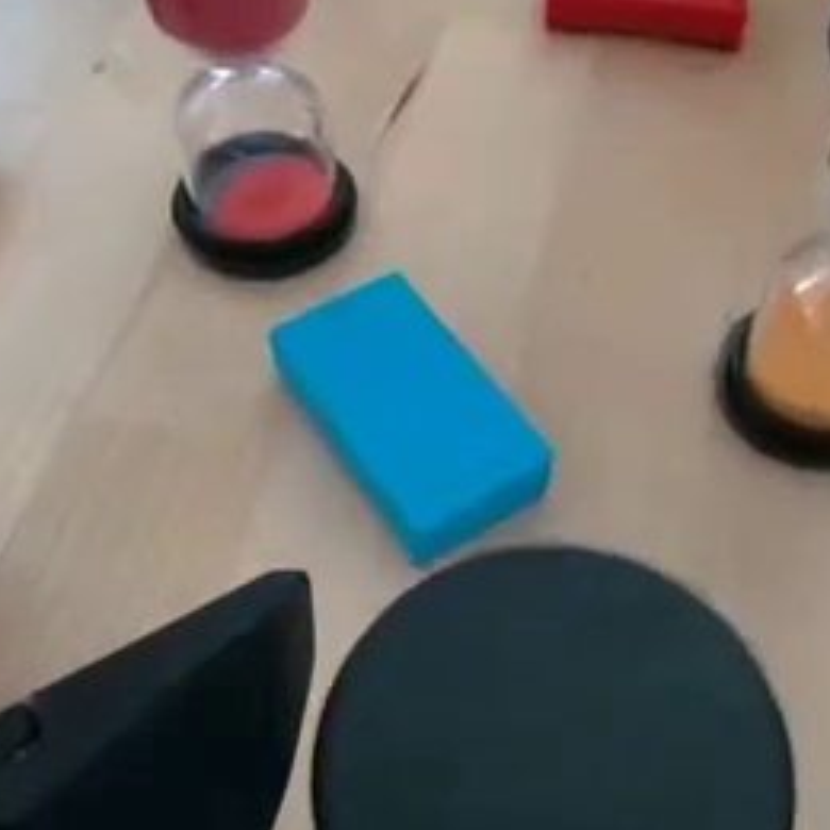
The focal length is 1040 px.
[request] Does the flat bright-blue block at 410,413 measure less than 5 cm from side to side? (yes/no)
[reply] yes
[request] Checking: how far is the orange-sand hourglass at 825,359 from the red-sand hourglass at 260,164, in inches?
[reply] Looks like 5.6 in.
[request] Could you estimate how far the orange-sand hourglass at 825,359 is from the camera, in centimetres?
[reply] I'd say 22.7 cm.
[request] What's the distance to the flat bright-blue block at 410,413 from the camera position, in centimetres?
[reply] Estimated at 22.0 cm.
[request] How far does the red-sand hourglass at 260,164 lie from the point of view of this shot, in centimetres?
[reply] Somewhere near 25.1 cm.
